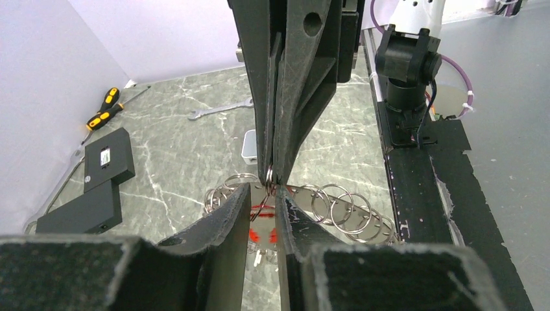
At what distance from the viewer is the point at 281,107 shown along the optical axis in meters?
0.134

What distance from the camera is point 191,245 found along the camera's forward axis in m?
0.072

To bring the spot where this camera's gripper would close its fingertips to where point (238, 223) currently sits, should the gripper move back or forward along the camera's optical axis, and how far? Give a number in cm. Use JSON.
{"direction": "back", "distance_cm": 5.1}

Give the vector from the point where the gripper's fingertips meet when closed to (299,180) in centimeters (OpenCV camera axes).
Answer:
(4.9, 2.2, 32.8)

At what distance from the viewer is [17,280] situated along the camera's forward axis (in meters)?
0.031

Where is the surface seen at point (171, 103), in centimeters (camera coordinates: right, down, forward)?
(-26.6, -13.8, 72.4)

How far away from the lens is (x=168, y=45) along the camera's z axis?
784 millimetres

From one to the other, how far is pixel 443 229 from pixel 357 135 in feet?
0.676

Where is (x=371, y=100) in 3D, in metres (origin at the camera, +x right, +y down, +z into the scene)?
(0.192, -0.111, 0.549)

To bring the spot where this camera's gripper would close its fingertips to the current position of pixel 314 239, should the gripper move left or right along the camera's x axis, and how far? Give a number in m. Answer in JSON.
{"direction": "right", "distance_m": 0.017}

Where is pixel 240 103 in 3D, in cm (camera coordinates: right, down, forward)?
(-7.7, -12.5, 64.8)

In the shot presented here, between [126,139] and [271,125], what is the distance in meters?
0.612

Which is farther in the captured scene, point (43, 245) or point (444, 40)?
point (444, 40)

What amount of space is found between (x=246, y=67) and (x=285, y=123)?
0.033 meters

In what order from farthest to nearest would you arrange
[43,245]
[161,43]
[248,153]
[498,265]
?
1. [161,43]
2. [248,153]
3. [498,265]
4. [43,245]

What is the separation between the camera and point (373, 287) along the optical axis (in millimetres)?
31

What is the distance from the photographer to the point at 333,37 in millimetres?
149

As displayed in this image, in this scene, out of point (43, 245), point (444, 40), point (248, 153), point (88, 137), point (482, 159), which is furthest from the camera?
point (88, 137)

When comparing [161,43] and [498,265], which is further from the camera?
[161,43]

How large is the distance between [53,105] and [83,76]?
0.404 ft

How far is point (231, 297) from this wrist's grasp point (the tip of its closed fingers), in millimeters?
69

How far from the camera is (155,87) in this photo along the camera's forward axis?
799mm

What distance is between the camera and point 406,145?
0.455 metres

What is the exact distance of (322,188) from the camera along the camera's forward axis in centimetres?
45.5

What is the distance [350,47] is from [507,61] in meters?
0.538

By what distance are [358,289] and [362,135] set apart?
19.53 inches

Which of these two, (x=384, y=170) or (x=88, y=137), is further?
(x=88, y=137)
